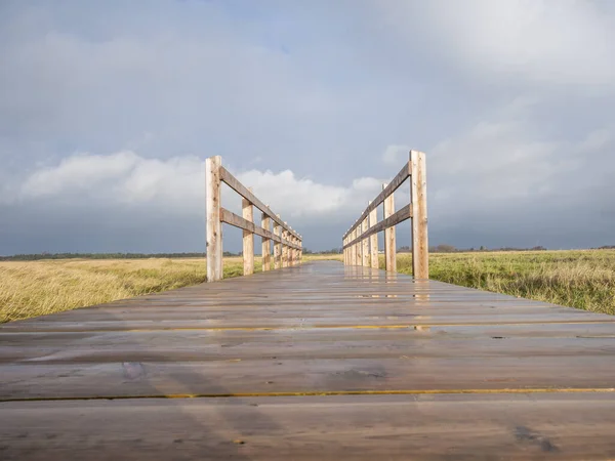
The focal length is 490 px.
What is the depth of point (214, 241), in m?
4.151
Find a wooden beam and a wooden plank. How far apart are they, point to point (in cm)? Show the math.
Wooden beam: at (213, 218), depth ≈ 413.3 cm
Wooden plank: at (419, 216), depth ≈ 421.6 cm
Offset in the image plane ≈ 176.5 cm
Depth offset = 421.6 − 413.3 = 8.3 cm
Total distance = √(offset in the image plane² + depth offset²) = √(176.5² + 8.3²) = 176.7 cm
